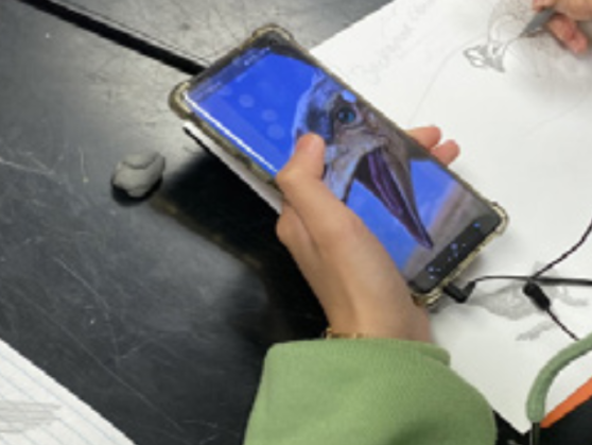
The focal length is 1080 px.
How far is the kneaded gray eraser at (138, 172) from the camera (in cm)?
66.4
